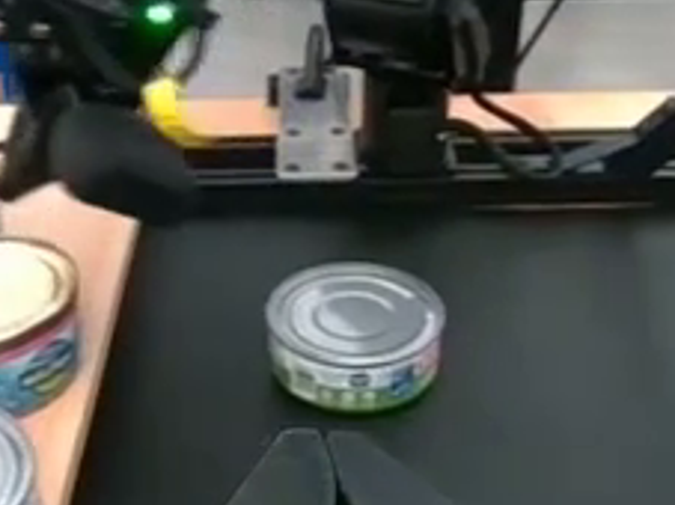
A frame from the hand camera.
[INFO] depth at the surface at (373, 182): 63.2 centimeters
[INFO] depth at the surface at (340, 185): 62.9 centimeters
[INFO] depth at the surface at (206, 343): 50.9 centimeters
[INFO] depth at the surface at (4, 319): 37.9 centimeters
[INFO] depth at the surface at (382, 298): 48.7 centimeters
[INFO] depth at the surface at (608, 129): 67.4 centimeters
